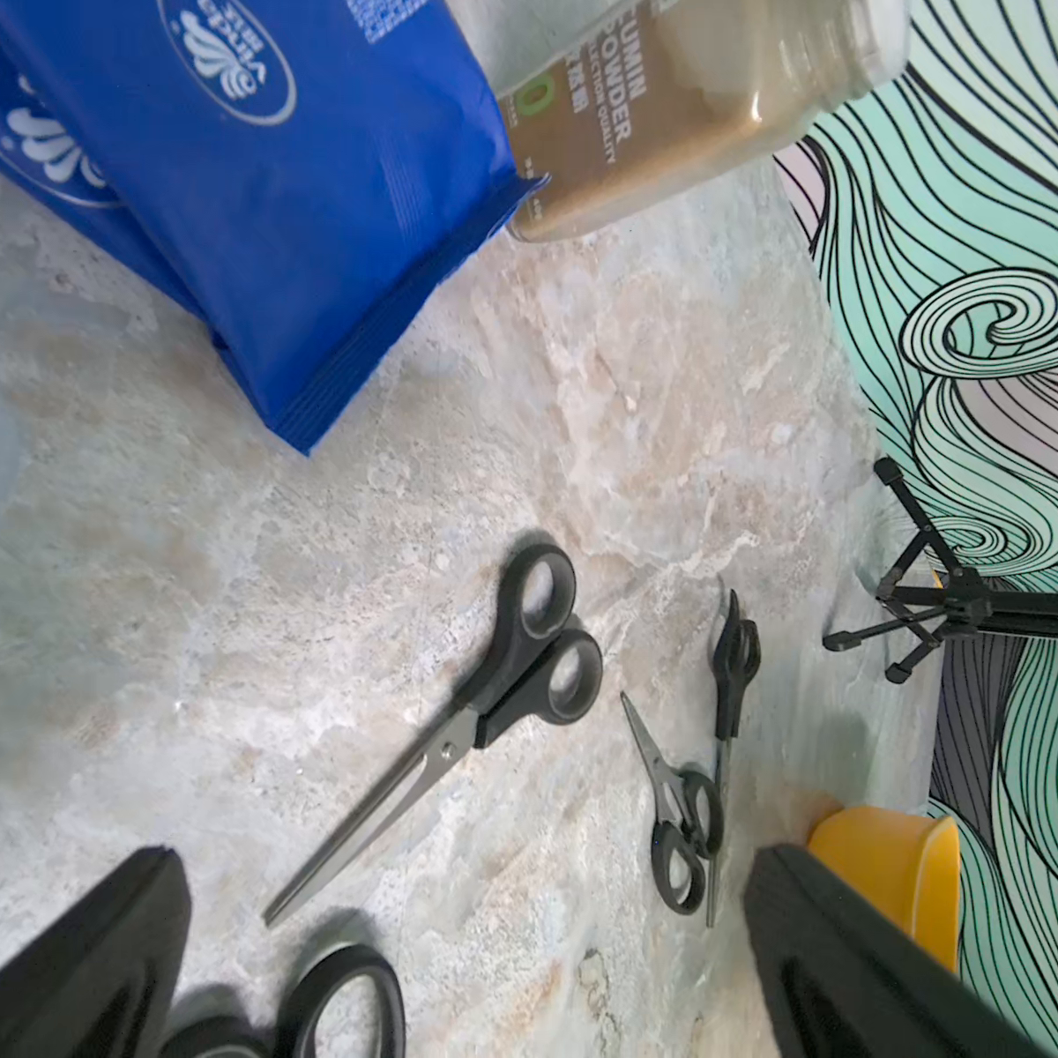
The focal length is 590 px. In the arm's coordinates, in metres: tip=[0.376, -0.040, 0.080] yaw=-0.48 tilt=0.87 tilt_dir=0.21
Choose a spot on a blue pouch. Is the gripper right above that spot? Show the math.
Blue pouch: pixel (294, 137)
Where the gripper would land: (270, 764)
Gap right in the image ~ -0.012 m (as if seen from straight overhead; perspective puts the point's pixel right of the landing spot)
Gap up in the image ~ 0.129 m
Image right, in the arm's axes = (cos(yaw), sin(yaw)) = (cos(-0.48), sin(-0.48)) = (0.887, -0.462)
Image up, in the arm's axes = (-sin(yaw), cos(yaw)) = (0.462, 0.887)
Move = gap right * image right + gap up * image up = -0.012 * (0.887, -0.462) + 0.129 * (0.462, 0.887) = (0.049, 0.120) m
New position = tip + move = (0.376, -0.040) + (0.049, 0.120) = (0.425, 0.080) m
Length of the move = sqrt(0.049**2 + 0.120**2) = 0.130 m
Lined up (within 0.02 m)? 0.130 >= 0.02, so no
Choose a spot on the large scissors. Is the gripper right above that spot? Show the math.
Large scissors: pixel (510, 689)
Where the gripper would land: (270, 764)
Gap right in the image ~ 0.080 m
Gap up in the image ~ 0.008 m
Image right, in the arm's axes = (cos(yaw), sin(yaw)) = (cos(-0.48), sin(-0.48)) = (0.887, -0.462)
Image up, in the arm's axes = (-sin(yaw), cos(yaw)) = (0.462, 0.887)
Move = gap right * image right + gap up * image up = 0.080 * (0.887, -0.462) + 0.008 * (0.462, 0.887) = (0.075, -0.030) m
New position = tip + move = (0.376, -0.040) + (0.075, -0.030) = (0.451, -0.070) m
Length of the move = sqrt(0.075**2 + (-0.030)**2) = 0.081 m
Lined up (within 0.02 m)? 0.081 >= 0.02, so no
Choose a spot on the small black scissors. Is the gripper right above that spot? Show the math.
Small black scissors: pixel (687, 839)
Where the gripper would land: (270, 764)
Gap right in the image ~ 0.209 m
Gap up in the image ~ -0.076 m
Image right, in the arm's axes = (cos(yaw), sin(yaw)) = (cos(-0.48), sin(-0.48)) = (0.887, -0.462)
Image up, in the arm's axes = (-sin(yaw), cos(yaw)) = (0.462, 0.887)
Move = gap right * image right + gap up * image up = 0.209 * (0.887, -0.462) + (-0.076) * (0.462, 0.887) = (0.150, -0.164) m
New position = tip + move = (0.376, -0.040) + (0.150, -0.164) = (0.526, -0.204) m
Length of the move = sqrt(0.150**2 + (-0.164)**2) = 0.222 m
Lined up (within 0.02 m)? 0.222 >= 0.02, so no
